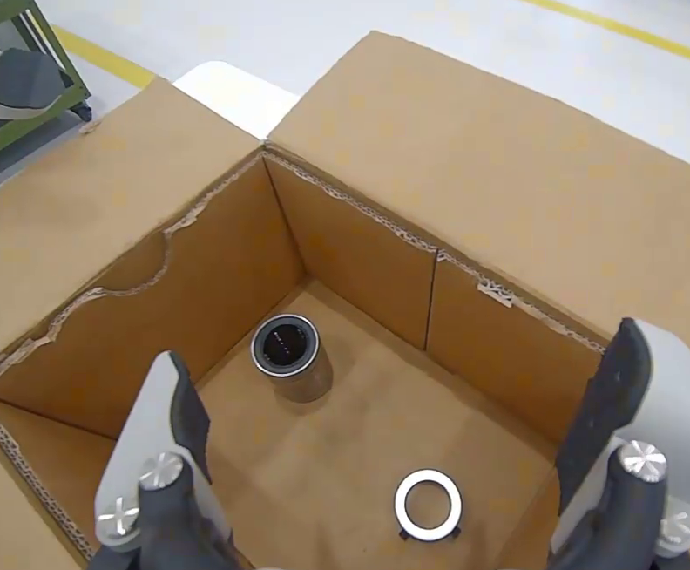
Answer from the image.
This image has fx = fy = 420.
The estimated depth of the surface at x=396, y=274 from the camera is 30 cm.
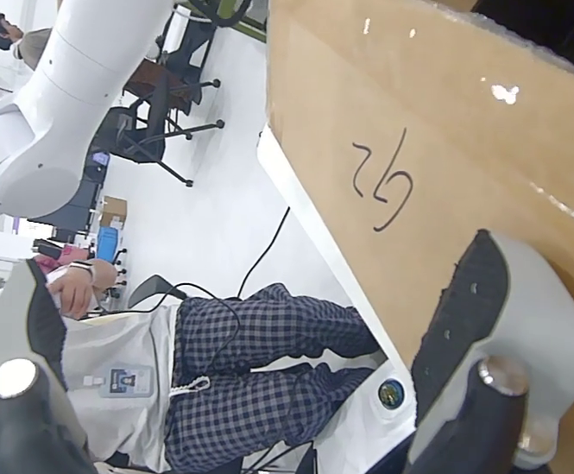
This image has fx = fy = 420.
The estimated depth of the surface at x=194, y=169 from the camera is 278 cm.
